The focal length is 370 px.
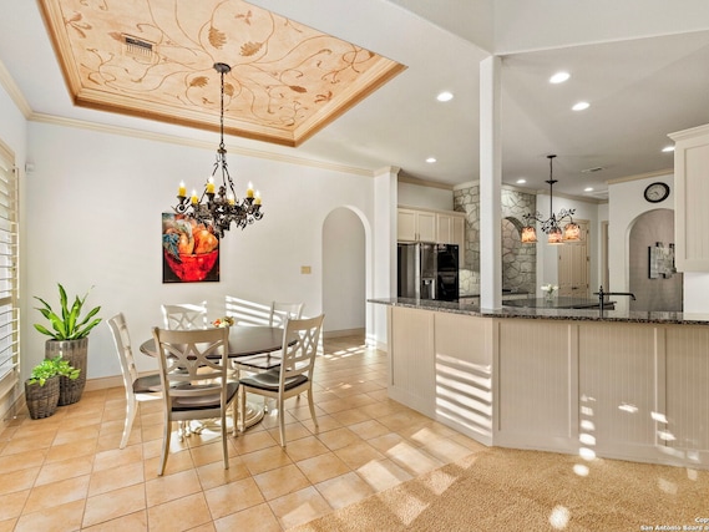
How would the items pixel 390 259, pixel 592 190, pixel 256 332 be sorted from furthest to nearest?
pixel 592 190
pixel 390 259
pixel 256 332

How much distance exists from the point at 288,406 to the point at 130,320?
2.13 m

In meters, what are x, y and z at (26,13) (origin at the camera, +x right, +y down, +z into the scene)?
(-2.04, -1.57, 2.24)

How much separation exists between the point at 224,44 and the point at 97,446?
3.19 m

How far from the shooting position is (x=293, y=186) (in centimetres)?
522

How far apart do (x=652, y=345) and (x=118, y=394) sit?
15.4 ft

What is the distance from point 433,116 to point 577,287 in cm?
591

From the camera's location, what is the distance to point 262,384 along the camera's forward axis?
112 inches

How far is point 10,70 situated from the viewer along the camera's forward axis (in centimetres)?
286

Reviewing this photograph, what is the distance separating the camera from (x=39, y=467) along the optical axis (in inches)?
94.2

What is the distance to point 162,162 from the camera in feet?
14.1

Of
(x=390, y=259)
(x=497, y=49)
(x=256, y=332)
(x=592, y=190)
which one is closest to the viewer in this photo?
(x=497, y=49)

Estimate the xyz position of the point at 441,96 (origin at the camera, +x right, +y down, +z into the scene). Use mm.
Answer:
(798, -1553, 3369)

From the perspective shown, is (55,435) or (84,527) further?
(55,435)

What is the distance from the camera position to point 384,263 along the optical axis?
5836mm

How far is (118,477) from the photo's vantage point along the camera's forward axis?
2.28 meters

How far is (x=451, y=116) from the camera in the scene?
3827 millimetres

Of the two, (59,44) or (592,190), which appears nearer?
(59,44)

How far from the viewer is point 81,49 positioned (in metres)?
2.86

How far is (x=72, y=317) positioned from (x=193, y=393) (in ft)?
6.62

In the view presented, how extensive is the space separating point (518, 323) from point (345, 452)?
1556 millimetres

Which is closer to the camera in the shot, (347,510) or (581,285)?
(347,510)

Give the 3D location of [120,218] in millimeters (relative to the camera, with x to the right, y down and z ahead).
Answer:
(-2620, -528, 4049)
